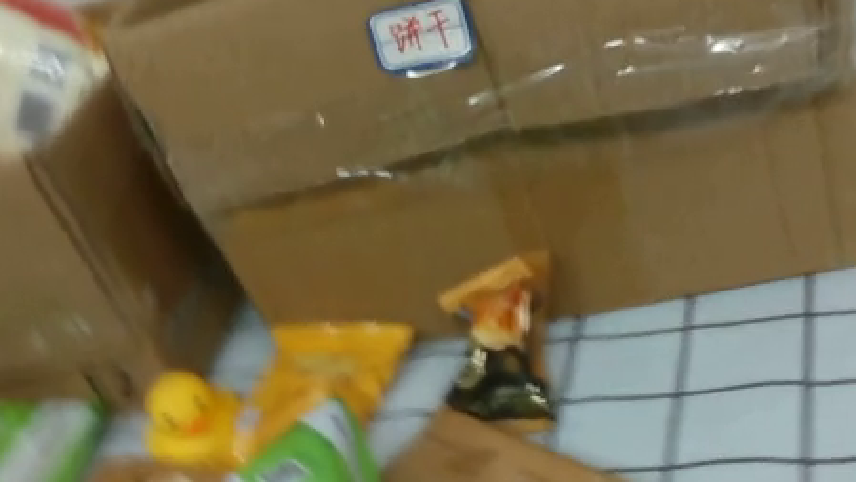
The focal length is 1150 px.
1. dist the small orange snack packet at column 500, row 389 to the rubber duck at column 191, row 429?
137 millimetres
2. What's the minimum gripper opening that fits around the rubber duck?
38 millimetres
